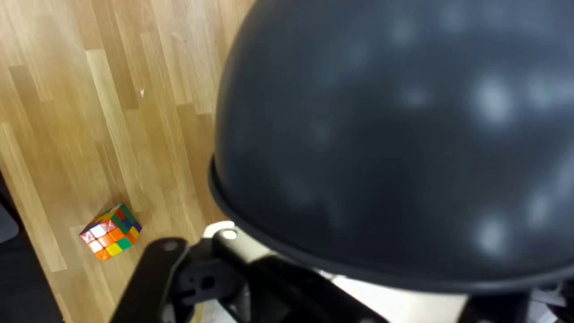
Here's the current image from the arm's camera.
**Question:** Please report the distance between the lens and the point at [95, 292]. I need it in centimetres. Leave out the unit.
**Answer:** 57.4

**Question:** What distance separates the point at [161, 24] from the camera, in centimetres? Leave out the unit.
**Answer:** 46.1

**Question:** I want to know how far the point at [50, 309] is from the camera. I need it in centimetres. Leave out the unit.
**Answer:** 57.9

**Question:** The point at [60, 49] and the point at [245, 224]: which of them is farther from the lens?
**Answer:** point at [60, 49]

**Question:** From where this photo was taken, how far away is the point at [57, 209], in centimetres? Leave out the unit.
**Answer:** 52.2

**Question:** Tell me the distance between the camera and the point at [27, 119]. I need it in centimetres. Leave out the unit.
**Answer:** 47.5

